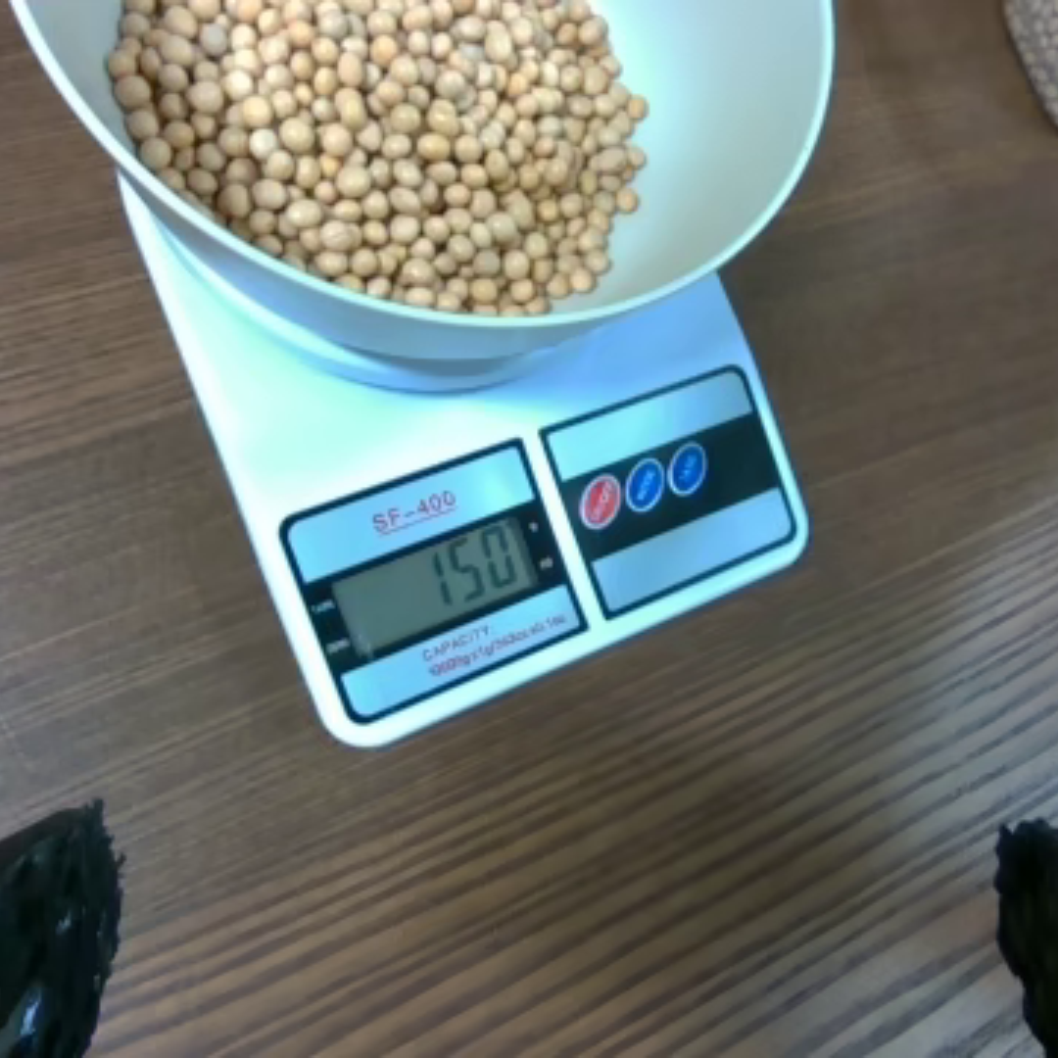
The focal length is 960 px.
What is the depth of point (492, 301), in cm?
23.4
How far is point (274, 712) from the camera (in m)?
0.248
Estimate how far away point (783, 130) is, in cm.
21.4
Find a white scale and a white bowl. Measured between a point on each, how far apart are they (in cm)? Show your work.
White scale: at (498, 515), depth ≈ 25.6 cm
White bowl: at (727, 60), depth ≈ 23.9 cm
Gap across the image ≈ 12.9 cm
Depth gap = 25.6 - 23.9 = 1.7 cm
Distance = sqrt(gap across the image^2 + depth gap^2) = sqrt(12.9^2 + 1.7^2) = 13.0 cm
